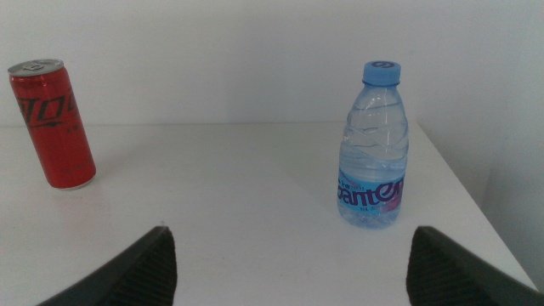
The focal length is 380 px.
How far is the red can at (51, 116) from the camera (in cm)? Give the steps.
Real size ≈ 15.6 cm
Edge pixels: (33, 60), (75, 188)
Apparent size = √((75 − 33)² + (188 − 60)²) = 135 px
Depth = focal length × real size ÷ apparent size = 380 × 15.6 ÷ 135 = 43.9 cm
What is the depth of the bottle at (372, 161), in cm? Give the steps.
Real size ≈ 16.5 cm
Edge pixels: (366, 227), (382, 61)
Apparent size = √((382 − 366)² + (227 − 61)²) = 167 px
Depth = focal length × real size ÷ apparent size = 380 × 16.5 ÷ 167 = 37.5 cm
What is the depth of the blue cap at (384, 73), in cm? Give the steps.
Real size ≈ 3.1 cm
Edge pixels: (363, 73), (399, 73)
Apparent size = 399 − 363 = 36 px
Depth = focal length × real size ÷ apparent size = 380 × 3.1 ÷ 36 = 32.7 cm
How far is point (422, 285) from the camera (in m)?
0.108
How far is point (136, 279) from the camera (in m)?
0.090
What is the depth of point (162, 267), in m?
0.107
